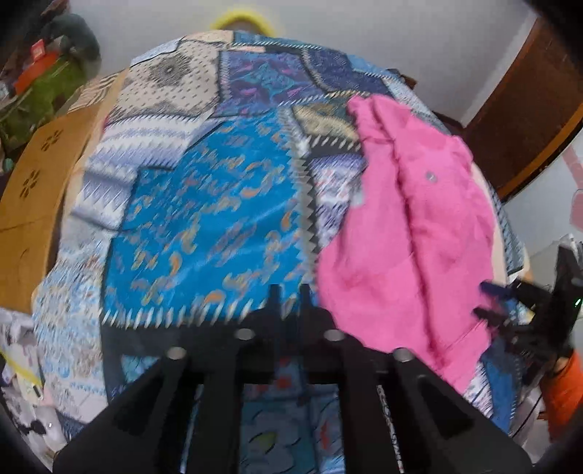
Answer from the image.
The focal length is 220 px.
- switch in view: No.
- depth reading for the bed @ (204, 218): 16 cm.
